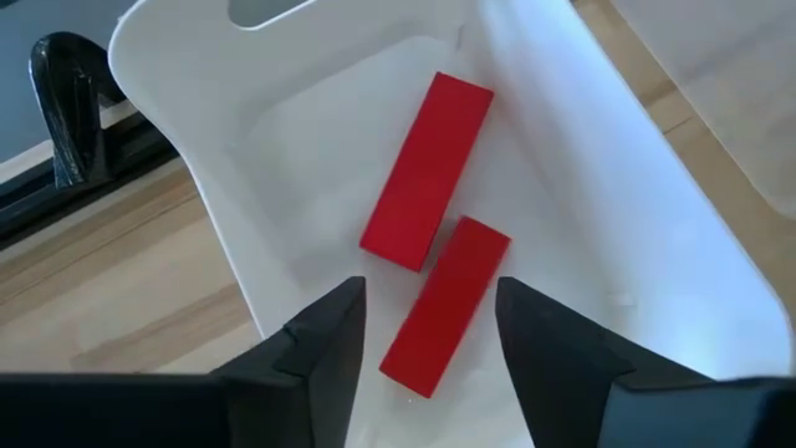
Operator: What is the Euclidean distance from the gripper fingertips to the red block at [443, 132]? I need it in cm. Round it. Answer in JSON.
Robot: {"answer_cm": 10}
